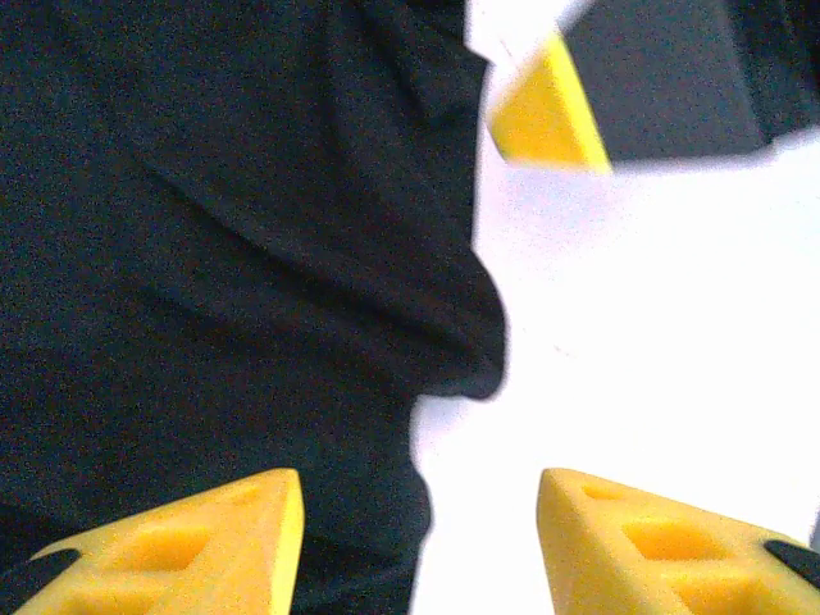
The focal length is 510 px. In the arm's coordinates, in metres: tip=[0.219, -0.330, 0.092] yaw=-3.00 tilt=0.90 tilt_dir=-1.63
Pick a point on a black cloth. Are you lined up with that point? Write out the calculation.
Black cloth: pixel (244, 276)
Going straight down, the gripper lands at: (366, 510)
Offset right in the image ≈ -0.046 m
Offset up in the image ≈ 0.076 m
Image right, in the arm's axes = (cos(yaw), sin(yaw)) = (cos(-3.00), sin(-3.00)) = (-0.990, -0.141)
Image up, in the arm's axes = (-sin(yaw), cos(yaw)) = (0.141, -0.990)
Move = offset right * image right + offset up * image up = -0.046 * (-0.990, -0.141) + 0.076 * (0.141, -0.990) = (0.056, -0.069) m
Target = tip + move = (0.219, -0.330) + (0.056, -0.069) = (0.275, -0.399) m
Length of the move = sqrt(0.056^2 + (-0.069)^2) = 0.089 m
Lined up (within 0.02 m)? 0.089 >= 0.02, so no
